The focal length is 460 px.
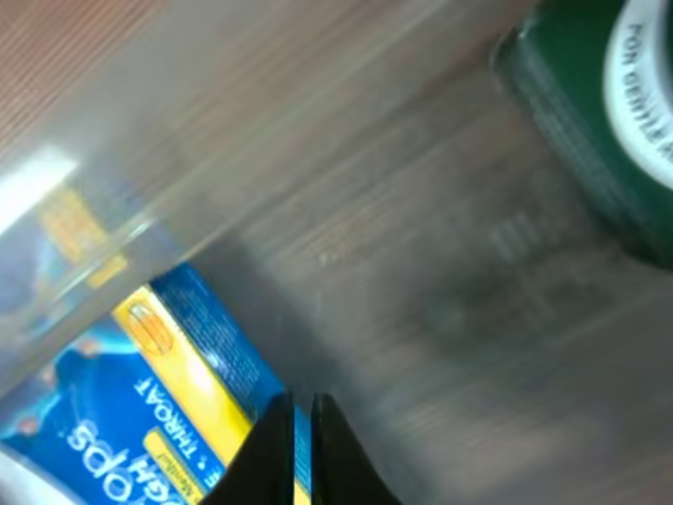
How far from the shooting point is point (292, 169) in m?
0.129

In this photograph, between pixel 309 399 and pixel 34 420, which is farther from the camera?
pixel 309 399

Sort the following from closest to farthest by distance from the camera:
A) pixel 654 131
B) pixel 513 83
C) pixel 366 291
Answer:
1. pixel 654 131
2. pixel 513 83
3. pixel 366 291

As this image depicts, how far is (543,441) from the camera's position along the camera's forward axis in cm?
13.8

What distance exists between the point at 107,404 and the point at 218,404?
0.098 feet

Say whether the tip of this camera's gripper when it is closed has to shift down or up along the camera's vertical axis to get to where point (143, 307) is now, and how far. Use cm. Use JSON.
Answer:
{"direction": "up", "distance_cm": 2.1}

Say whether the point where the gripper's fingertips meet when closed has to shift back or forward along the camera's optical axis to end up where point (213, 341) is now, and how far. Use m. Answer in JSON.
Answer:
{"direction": "forward", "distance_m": 0.023}

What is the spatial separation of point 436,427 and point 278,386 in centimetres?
5.0

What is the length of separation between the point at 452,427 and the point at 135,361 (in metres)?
0.094

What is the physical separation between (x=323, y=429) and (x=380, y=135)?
80 millimetres

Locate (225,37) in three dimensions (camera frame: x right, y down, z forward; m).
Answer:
(-0.031, -0.059, 0.123)

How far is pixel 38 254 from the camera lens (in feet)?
0.462

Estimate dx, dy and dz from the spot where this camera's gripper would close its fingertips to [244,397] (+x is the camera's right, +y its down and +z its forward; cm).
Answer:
(-1.6, 0.3, 1.8)

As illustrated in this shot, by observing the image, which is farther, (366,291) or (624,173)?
(366,291)

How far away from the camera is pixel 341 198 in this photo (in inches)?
5.08

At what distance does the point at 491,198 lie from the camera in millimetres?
126

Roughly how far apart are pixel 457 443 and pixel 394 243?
0.213 feet

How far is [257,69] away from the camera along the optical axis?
12.4 centimetres

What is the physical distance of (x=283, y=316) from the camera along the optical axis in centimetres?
13.7

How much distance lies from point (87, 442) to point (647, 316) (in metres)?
0.153

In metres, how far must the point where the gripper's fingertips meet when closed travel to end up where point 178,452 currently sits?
0.040

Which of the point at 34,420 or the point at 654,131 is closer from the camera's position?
the point at 654,131

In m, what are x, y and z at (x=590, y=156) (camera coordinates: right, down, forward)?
(0.053, -0.020, 0.099)

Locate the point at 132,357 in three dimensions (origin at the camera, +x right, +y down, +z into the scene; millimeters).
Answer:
(-50, 26, 109)

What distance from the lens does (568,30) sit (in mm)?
91

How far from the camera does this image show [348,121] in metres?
0.125

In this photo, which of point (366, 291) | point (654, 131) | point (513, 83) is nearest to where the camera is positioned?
point (654, 131)
